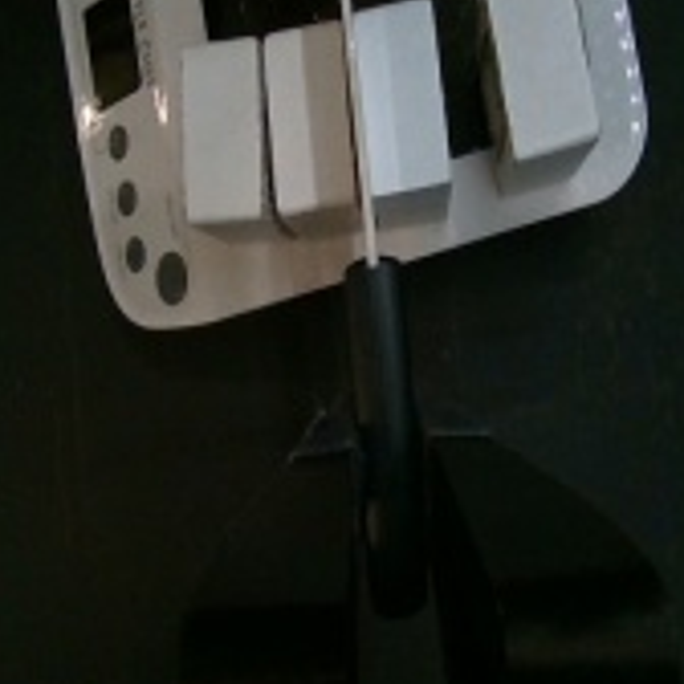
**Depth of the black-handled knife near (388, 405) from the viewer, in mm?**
The black-handled knife near (388, 405) sits about 117 millimeters away.

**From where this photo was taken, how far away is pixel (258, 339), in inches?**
Roughly 9.2 inches.

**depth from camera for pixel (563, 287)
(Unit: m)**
The depth is 0.216 meters.

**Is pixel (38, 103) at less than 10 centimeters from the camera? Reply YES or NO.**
NO

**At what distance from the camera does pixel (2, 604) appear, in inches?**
It's roughly 9.6 inches from the lens.

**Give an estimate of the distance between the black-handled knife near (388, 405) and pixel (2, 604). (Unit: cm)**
Roughly 19.9 centimeters in a straight line.

